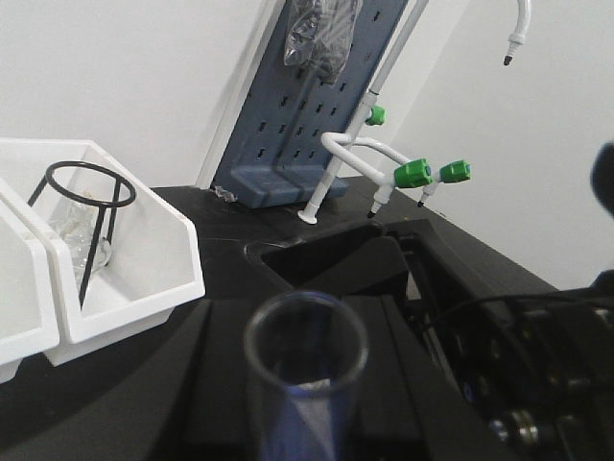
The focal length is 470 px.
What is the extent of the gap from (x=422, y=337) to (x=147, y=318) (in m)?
0.350

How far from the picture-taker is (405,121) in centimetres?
151.2

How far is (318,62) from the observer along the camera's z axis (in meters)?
0.802

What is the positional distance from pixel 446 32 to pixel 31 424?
1400 millimetres

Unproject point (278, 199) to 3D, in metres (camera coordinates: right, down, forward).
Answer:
(-0.030, -0.027, 0.912)

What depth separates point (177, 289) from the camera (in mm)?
475

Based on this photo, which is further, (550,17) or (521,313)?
(550,17)

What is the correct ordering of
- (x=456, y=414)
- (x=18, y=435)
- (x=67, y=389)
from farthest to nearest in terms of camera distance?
(x=67, y=389), (x=18, y=435), (x=456, y=414)

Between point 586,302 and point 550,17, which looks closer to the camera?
point 586,302

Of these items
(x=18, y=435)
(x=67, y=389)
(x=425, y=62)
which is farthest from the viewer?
(x=425, y=62)

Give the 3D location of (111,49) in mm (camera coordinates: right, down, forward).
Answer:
(-228, -205, 600)

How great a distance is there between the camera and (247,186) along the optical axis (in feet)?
2.813

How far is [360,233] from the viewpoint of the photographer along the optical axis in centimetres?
108.8

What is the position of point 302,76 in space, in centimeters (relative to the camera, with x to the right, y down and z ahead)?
(1.5, -25.9, 90.1)

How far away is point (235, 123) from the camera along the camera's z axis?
847 millimetres

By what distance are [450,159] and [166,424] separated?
148.6 centimetres

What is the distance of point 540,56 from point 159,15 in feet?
3.527

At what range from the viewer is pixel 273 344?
86 millimetres

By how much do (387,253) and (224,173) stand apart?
70.0cm

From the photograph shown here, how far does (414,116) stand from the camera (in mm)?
1497

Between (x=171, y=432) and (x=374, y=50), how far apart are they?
1.082m

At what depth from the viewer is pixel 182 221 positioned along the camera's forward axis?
0.502 meters

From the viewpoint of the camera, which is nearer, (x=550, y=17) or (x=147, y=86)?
(x=147, y=86)
